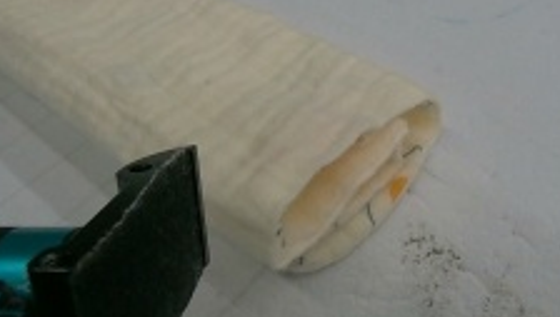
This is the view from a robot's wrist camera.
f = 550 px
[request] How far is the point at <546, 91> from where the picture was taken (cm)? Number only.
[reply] 18.3
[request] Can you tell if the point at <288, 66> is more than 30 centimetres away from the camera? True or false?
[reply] False.
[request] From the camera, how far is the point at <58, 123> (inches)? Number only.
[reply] 7.8
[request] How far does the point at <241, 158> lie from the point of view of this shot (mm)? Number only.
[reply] 149
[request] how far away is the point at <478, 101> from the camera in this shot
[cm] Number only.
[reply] 18.3
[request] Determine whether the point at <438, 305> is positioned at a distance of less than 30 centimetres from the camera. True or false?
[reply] True.
